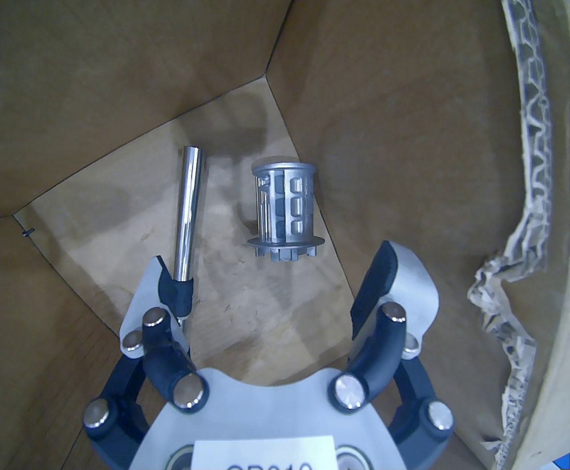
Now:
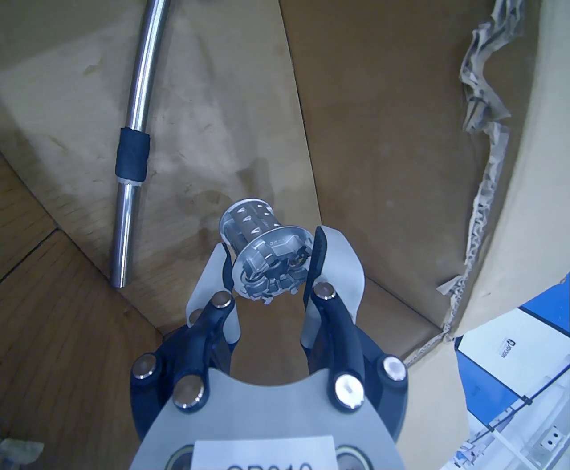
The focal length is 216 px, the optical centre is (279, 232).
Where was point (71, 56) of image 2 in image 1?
[130, 229]
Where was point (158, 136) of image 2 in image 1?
[200, 274]
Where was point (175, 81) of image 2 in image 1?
[210, 231]
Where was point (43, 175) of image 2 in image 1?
[115, 316]
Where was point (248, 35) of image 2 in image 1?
hidden
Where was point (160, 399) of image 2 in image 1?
on the gripper
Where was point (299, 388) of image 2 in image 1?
on the gripper
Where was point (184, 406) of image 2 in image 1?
on the gripper
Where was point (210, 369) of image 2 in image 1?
on the gripper
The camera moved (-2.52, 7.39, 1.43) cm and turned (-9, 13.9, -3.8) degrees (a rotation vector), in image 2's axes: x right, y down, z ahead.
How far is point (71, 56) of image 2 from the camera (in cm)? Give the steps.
In image 1: (130, 229)
Lens distortion: too large to triangulate
Depth ≈ 11.6 cm
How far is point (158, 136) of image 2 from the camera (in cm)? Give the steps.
In image 1: (200, 274)
Lens distortion: small
Without the rotation = (200, 274) rotated by (9, -13.9, 3.8) degrees = (134, 235)
Disparity in y = 235 - 136 = 99 px
Pixels from centre = 235 - 232 = 3 px
Depth = (focal length · move down - pixels from centre · move ahead) / disparity = (216 · 7.39 - 3 · 1.43) / 99 = (1596.24 - 4.29) / 99 = 1591.95 / 99 = 16.1 cm
